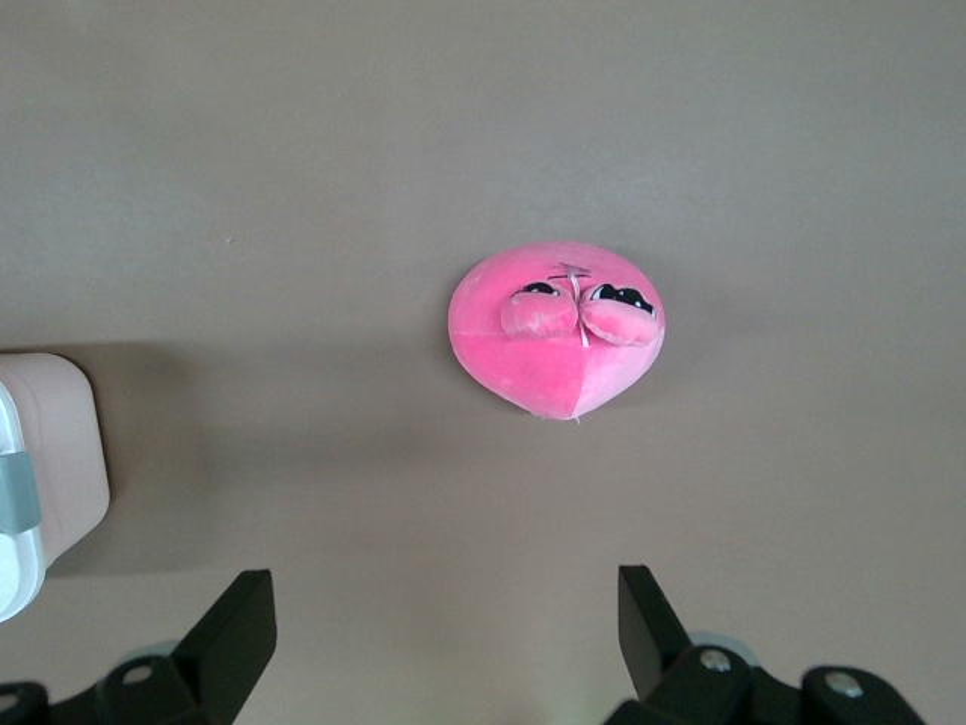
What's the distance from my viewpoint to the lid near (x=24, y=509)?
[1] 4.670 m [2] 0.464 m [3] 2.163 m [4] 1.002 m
2
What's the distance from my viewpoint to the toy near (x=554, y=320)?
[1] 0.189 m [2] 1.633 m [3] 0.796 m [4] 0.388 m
4
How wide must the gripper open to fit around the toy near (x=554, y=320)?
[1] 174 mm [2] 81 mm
1
